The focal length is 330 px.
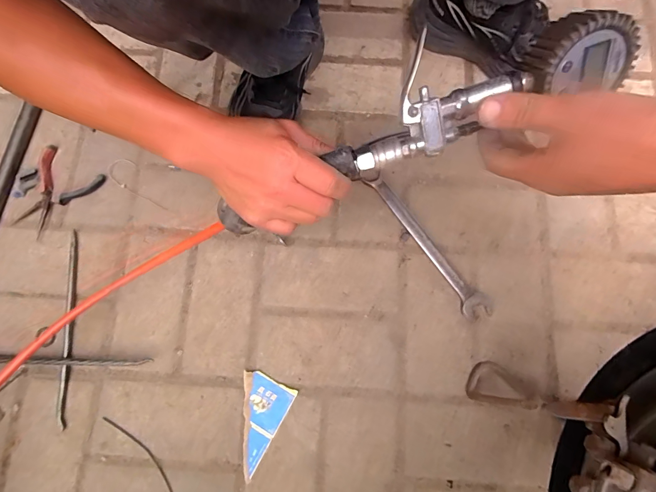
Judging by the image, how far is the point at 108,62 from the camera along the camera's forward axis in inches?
9.91

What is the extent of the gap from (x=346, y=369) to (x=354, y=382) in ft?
0.064

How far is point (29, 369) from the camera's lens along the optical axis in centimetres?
43.9

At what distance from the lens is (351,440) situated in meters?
0.423

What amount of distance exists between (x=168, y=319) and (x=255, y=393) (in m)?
0.156

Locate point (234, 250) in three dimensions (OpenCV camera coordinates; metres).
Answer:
(-0.135, 0.007, 0.478)

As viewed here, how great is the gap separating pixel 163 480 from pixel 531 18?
0.769m

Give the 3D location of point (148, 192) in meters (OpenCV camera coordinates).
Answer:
(-0.268, -0.080, 0.495)

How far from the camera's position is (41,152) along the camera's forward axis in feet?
1.638

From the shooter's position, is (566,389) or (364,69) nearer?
(566,389)

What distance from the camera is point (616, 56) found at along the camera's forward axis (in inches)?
9.66

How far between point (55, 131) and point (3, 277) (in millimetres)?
227

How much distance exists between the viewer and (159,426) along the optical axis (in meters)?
0.428

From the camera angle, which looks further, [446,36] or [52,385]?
[446,36]

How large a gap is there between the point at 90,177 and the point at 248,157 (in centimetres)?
37.1

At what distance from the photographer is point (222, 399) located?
43.3 centimetres

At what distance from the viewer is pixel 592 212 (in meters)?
0.484

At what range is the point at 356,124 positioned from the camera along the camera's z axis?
20.21 inches

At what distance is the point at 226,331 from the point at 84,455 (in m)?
0.230

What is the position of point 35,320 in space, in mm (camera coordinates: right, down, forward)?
(-399, 102, 451)

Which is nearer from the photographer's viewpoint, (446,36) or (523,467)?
(523,467)
